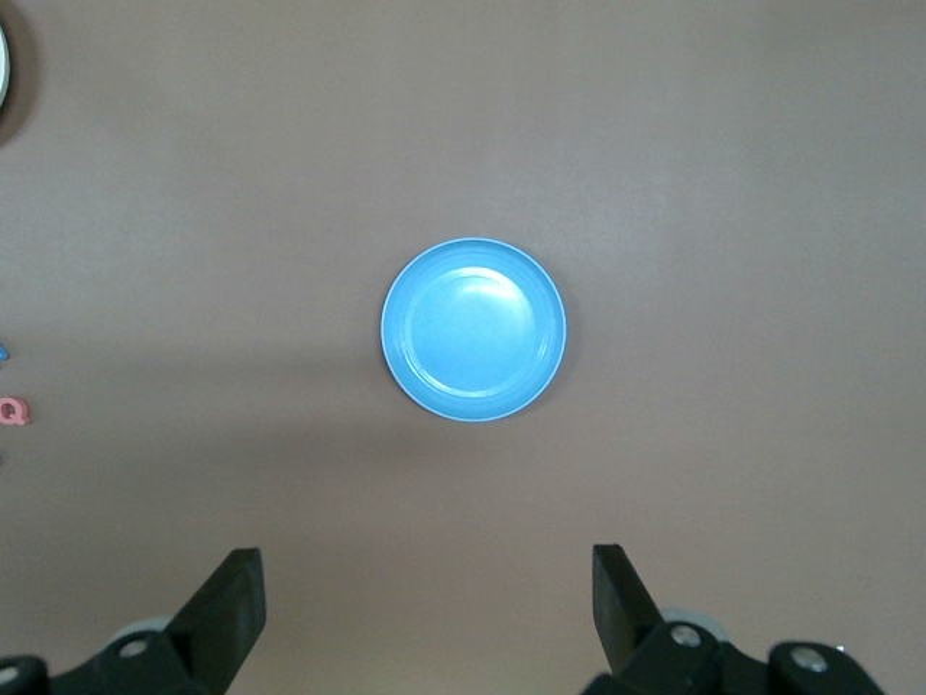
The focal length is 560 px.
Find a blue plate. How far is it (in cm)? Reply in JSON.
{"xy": [473, 317], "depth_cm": 61.6}
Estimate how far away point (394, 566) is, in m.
0.659
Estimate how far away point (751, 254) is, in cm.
60.1
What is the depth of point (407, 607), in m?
0.665
